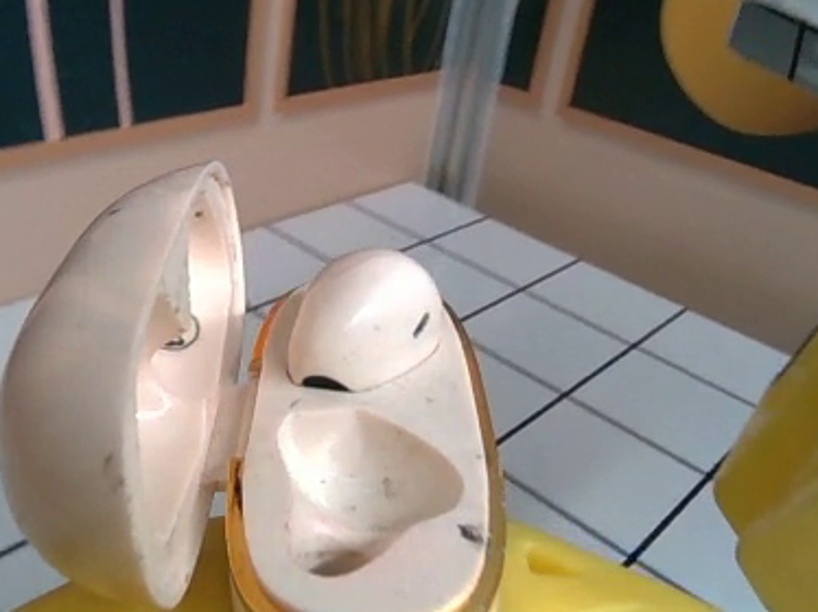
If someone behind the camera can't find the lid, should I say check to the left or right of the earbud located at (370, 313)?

left

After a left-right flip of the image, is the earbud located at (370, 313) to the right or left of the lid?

left

